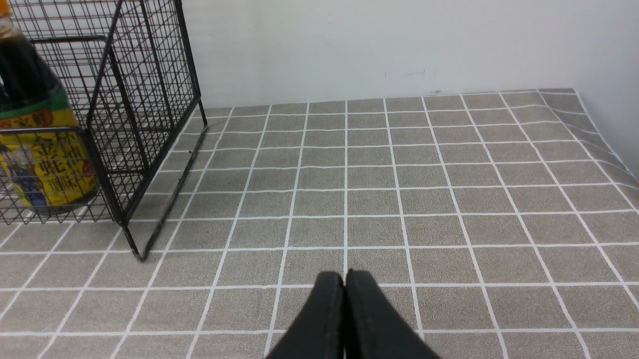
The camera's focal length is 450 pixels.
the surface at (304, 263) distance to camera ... 34.0 cm.
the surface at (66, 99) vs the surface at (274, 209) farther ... The surface at (274, 209).
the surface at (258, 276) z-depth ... 33.2 cm.
